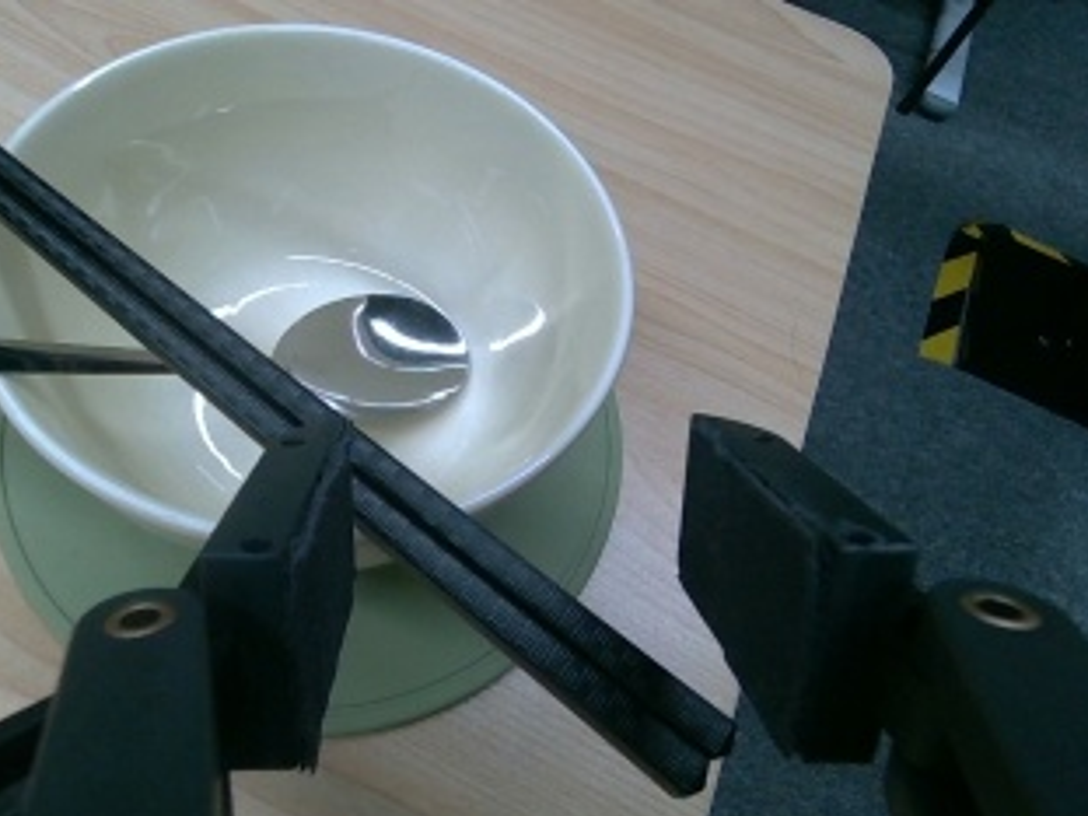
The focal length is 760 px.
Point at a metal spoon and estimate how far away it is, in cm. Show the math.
Position in the image: (376, 351)
Endpoints: (370, 295), (370, 411)
Size in pixels = 411 - 295 = 116 px
Real size ~ 2.8 cm
Distance = focal length * real size / size in pixels = 760 * 2.8 / 116 = 18.3 cm
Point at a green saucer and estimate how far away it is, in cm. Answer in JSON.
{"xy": [421, 660], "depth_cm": 17.3}
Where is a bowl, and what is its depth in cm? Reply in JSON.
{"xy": [316, 166], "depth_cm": 18.7}
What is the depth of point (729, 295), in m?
0.245
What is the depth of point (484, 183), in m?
0.179
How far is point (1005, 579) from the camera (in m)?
0.968
